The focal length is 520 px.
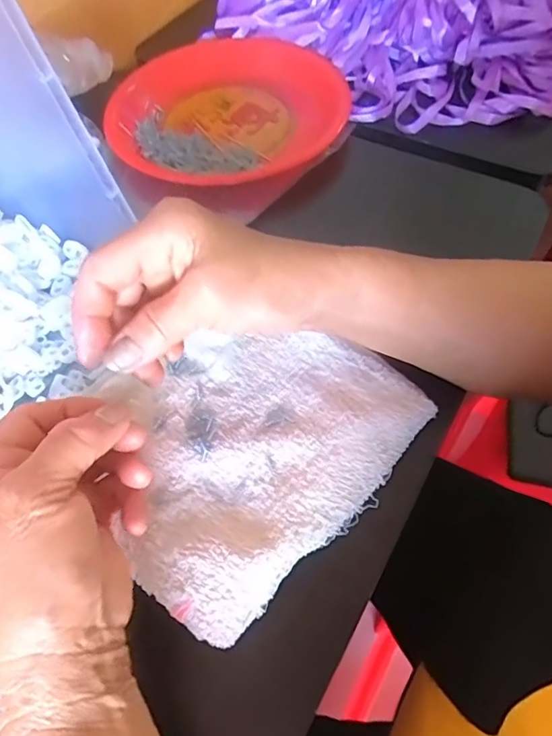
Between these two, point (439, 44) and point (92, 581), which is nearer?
point (92, 581)

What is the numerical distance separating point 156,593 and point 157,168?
34.7 centimetres

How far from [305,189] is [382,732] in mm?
525

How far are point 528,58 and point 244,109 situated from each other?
0.287 meters

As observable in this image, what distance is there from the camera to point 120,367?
0.835ft

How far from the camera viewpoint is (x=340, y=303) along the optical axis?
271mm

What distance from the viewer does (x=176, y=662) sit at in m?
0.279

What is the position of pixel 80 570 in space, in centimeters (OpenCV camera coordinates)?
(-7.8, 8.0, 20.5)

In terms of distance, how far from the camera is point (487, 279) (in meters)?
0.301

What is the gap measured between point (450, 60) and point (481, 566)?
517mm

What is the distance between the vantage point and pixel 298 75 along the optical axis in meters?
0.523

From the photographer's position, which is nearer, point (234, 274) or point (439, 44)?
point (234, 274)

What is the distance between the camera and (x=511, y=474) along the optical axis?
0.584 meters

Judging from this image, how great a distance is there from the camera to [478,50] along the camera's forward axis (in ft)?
1.686

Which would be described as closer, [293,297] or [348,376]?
[293,297]

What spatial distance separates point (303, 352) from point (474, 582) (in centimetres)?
35.0

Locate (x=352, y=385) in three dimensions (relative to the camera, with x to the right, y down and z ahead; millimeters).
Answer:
(48, 11, 327)

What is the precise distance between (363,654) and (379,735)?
32.0 centimetres

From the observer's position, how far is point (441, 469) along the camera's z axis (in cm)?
57.0

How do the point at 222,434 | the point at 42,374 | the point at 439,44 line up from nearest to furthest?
the point at 222,434, the point at 42,374, the point at 439,44

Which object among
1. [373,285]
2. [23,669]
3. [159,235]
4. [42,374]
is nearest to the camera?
[23,669]

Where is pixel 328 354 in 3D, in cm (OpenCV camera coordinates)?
(3.5, -0.9, 34.4)

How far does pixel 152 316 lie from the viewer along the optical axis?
24.8cm
